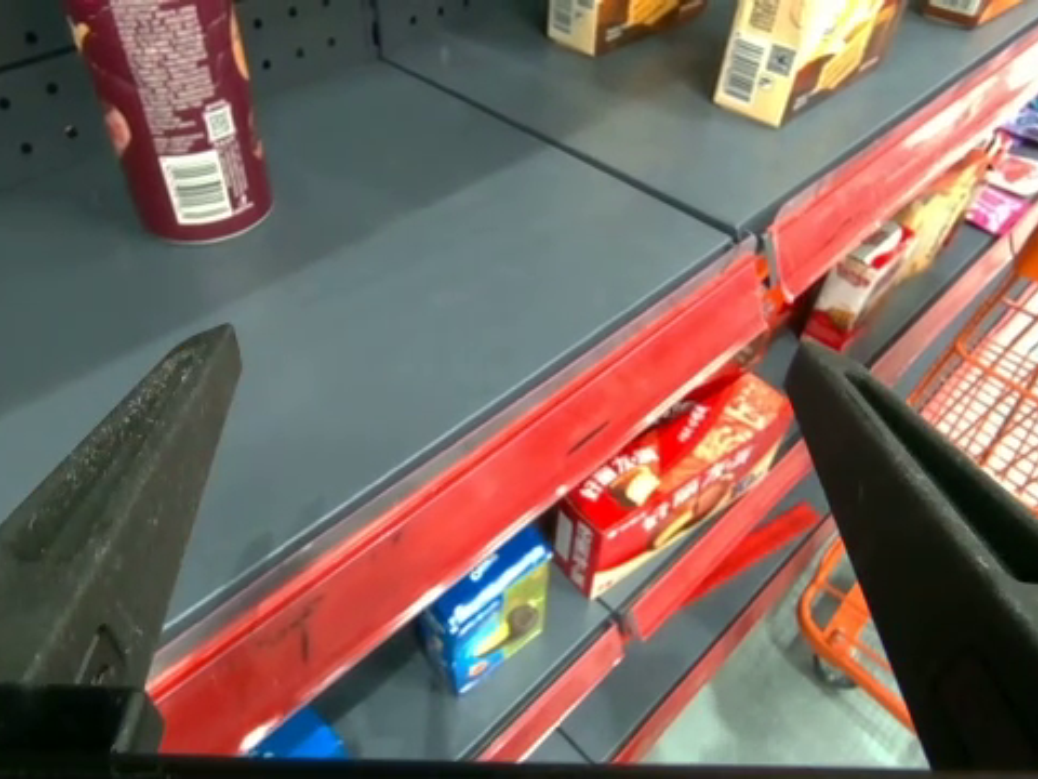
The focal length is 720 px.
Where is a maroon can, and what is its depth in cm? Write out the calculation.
Position in the image: (161, 46)
Endpoints: (109, 127), (249, 97)
Size in pixels = √((249 − 109)² + (127 − 97)²) = 143 px
Actual size ≈ 6.0 cm
Depth = focal length × actual size / size in pixels = 720 × 6.0 / 143 = 30.2 cm
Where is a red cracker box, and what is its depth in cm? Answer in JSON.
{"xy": [719, 433], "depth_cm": 65.8}
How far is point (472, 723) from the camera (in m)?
0.60
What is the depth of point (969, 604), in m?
0.08
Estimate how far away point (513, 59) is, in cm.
47.9
